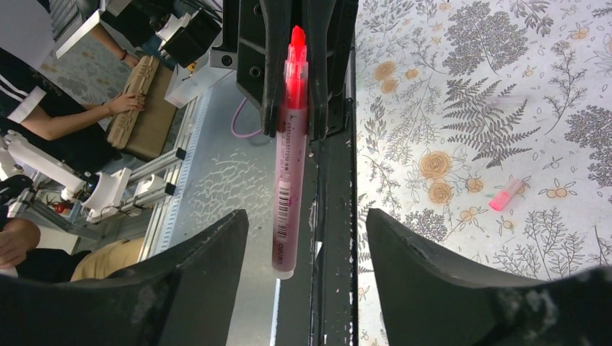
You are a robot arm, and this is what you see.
**Question:** Camera-to-point at column 216, row 62 range? A rough figure will do.
**Answer:** Approx. 0.18m

**Question:** Is the gap between the camera and the point at column 301, row 244 smaller than 0.8m? (Y/N)
**Answer:** Y

**Question:** Are the camera and the point at column 370, row 274 more than 0.6m apart? (Y/N)
**Answer:** N

**Question:** Which has more distance from the camera: the point at column 357, row 93 or the point at column 53, row 45?
**Answer:** The point at column 53, row 45

**Question:** How far away from the viewer does the point at column 328, row 179 sit? A rough figure will do.
**Answer:** Approx. 0.50m

**Question:** Tell me the distance from the camera to the point at column 272, row 52. A rough figure will do.
**Answer:** Approx. 0.11m

